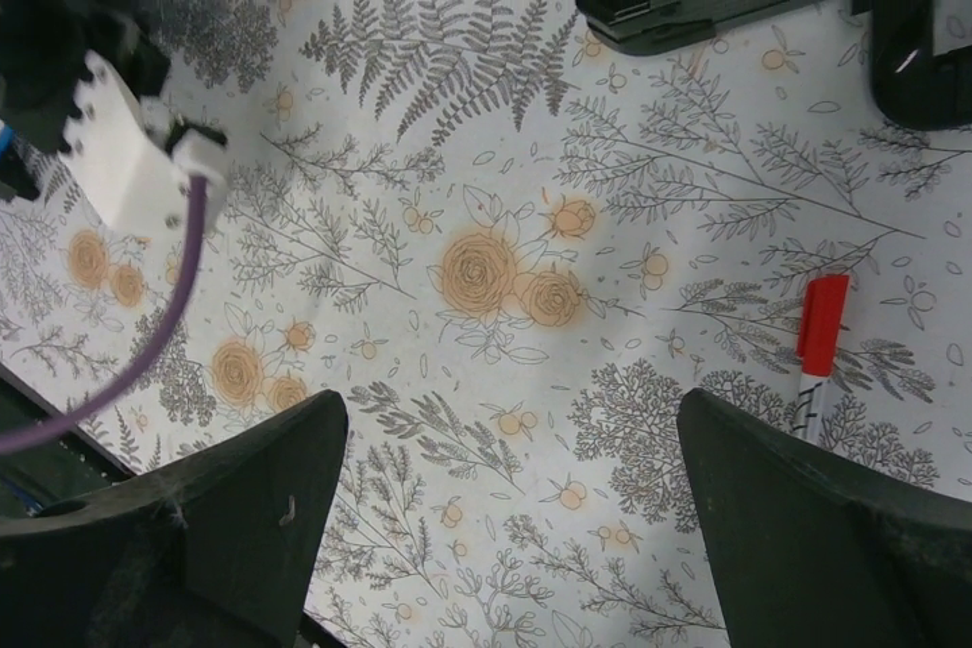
- Is the red marker cap at (825, 297) left or right of the robot hand?
(A) left
(B) right
- B
- In the direction the gripper is pointing, how far off is the red marker cap at (825, 297)?
(A) 0.039 meters
(B) 0.079 meters
(C) 0.160 meters
- B
